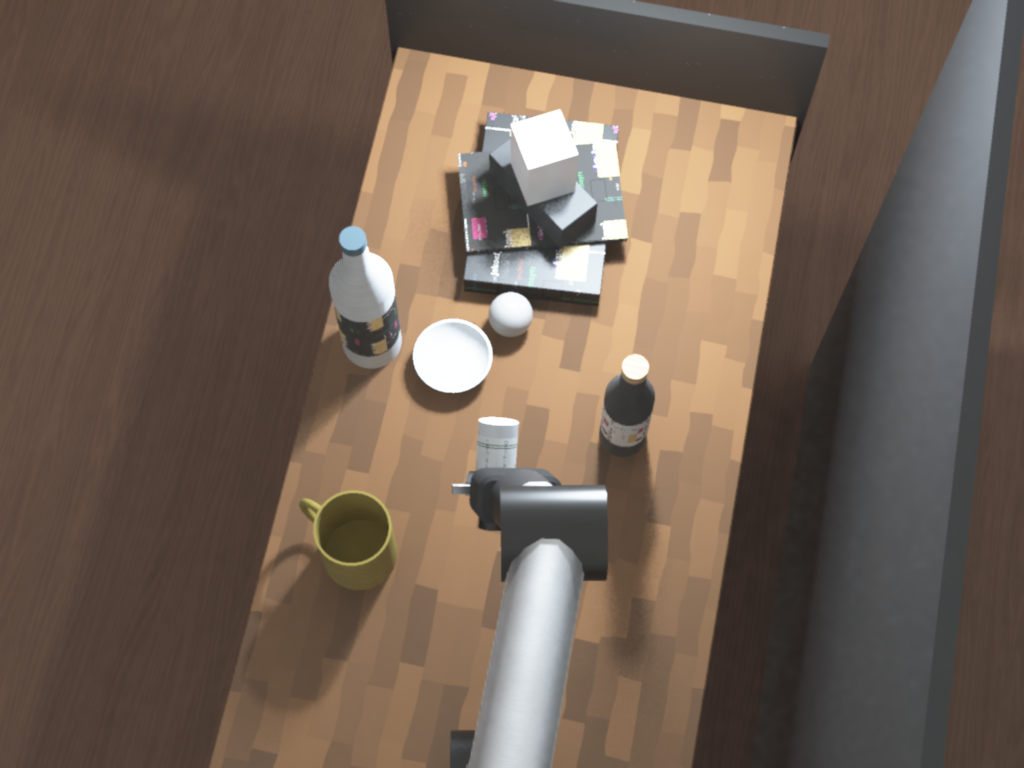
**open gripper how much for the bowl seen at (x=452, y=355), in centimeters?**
Roughly 10 cm

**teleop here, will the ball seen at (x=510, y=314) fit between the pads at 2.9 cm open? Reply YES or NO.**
NO

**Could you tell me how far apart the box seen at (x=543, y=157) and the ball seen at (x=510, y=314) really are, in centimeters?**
Roughly 21 cm

